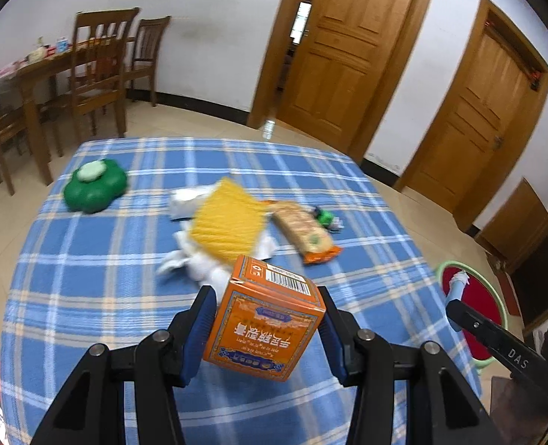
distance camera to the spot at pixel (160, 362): 0.06 m
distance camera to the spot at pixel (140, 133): 1.39 m
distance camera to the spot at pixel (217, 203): 0.19 m
